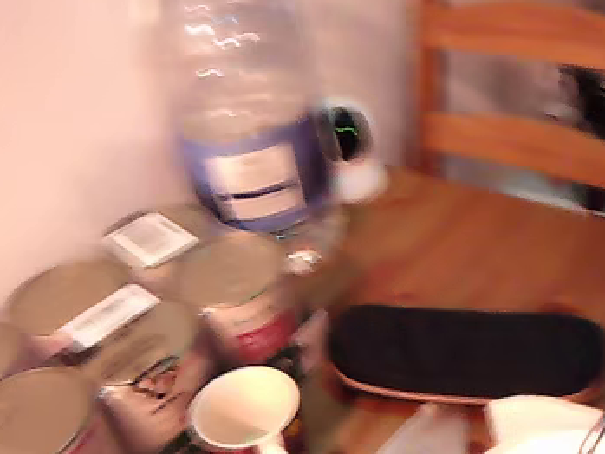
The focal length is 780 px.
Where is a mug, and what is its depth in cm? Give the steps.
Position in the image: (243, 416)
Opposite edges: (200, 443), (302, 431)
Span in the image = √((302 − 200)² + (443 − 431)²) = 103 px
True span ≈ 7.6 cm
Depth = focal length × true span / span in the image = 780 × 7.6 / 103 = 57.6 cm
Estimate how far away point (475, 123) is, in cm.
100.0
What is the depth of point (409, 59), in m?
1.119
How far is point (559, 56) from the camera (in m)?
0.887
